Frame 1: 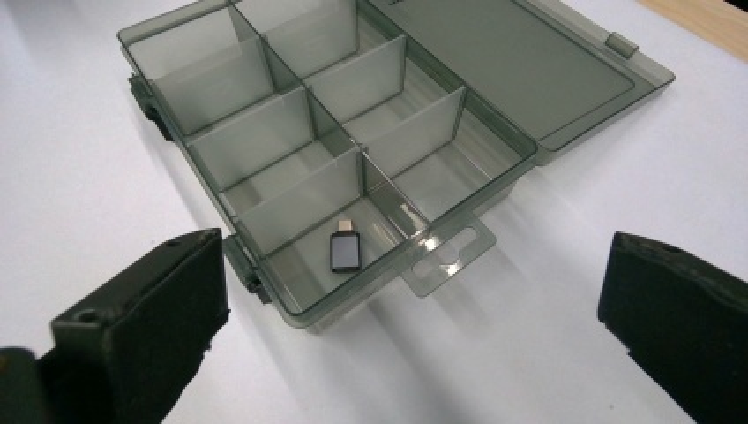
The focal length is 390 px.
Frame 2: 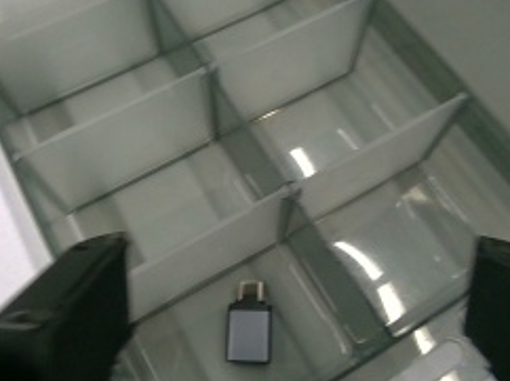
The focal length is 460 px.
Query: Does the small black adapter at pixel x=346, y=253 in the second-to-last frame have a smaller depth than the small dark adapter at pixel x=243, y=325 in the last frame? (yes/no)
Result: no
